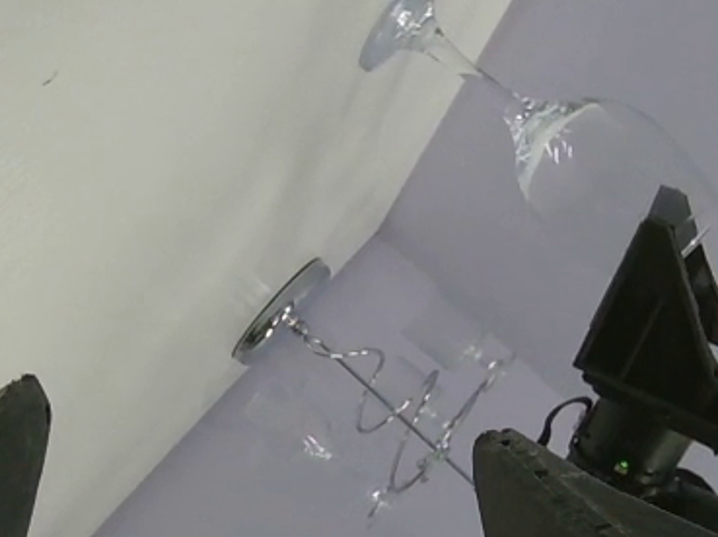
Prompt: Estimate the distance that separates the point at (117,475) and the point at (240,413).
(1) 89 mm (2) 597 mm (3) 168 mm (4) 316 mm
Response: 4

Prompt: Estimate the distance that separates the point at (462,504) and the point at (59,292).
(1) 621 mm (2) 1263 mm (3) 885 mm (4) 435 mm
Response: 3

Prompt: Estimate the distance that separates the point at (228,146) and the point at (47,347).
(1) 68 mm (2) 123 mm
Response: 2

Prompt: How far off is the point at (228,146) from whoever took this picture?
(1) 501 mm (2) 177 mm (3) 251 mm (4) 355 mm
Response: 4

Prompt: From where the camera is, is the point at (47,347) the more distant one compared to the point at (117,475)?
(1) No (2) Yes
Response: 1

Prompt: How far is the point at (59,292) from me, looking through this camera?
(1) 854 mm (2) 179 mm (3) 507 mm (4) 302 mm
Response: 4

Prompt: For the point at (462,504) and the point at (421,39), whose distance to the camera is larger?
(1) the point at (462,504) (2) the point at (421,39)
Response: 1

